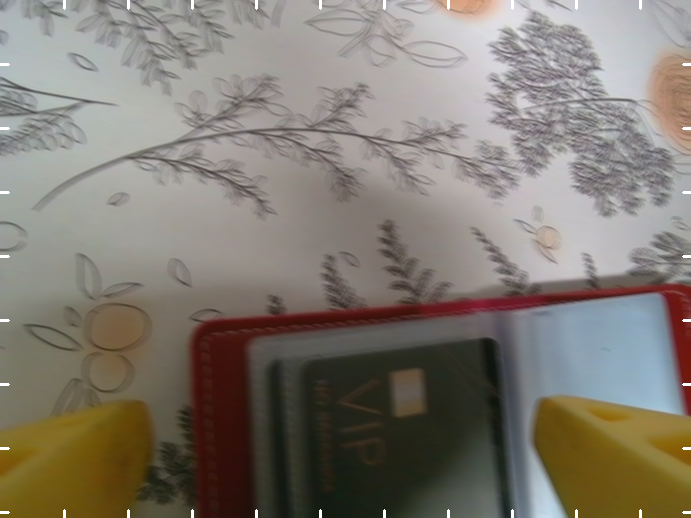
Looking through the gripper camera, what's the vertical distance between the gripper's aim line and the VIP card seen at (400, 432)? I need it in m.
0.009 down
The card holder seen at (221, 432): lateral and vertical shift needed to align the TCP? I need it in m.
0.029 left, 0.001 down
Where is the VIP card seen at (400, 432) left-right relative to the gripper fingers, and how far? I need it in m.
0.010 right
